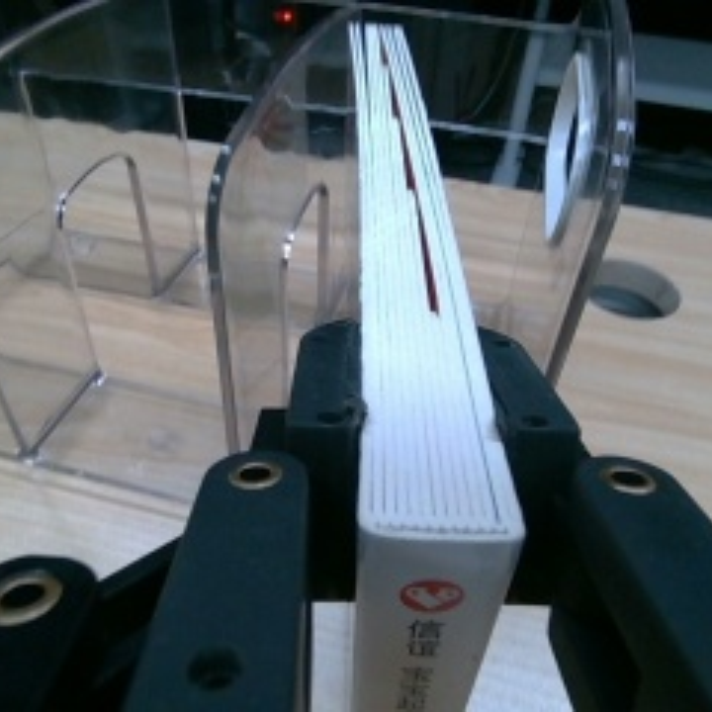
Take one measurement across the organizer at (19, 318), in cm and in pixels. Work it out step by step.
Physical span ~ 17.4 cm
Edges: (178, 51), (178, 496)
Span in pixels = 496 - 51 = 445 px
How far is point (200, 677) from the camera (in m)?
0.050
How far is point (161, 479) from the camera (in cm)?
22.6
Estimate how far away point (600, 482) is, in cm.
7.3
